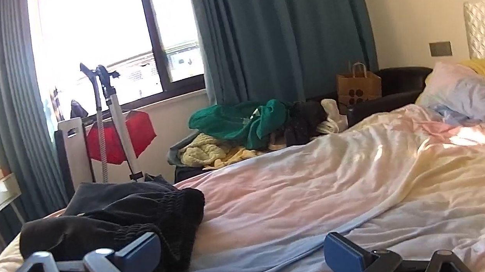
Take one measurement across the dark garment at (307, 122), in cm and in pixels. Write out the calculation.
Real size ~ 20.8 cm
Edge pixels: (285, 125), (323, 120)
Size in the image = sqrt((323 - 285)**2 + (125 - 120)**2) = 38 px
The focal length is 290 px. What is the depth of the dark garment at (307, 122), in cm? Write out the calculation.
Depth = focal length * real size / size in the image = 290 * 20.8 / 38 = 158.7 cm
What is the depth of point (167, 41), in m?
1.864
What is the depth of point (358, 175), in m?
0.607
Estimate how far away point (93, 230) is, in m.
0.330
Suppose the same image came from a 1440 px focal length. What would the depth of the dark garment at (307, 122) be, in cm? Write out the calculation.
Depth = focal length * real size / size in the image = 1440 * 20.8 / 38 = 788.2 cm
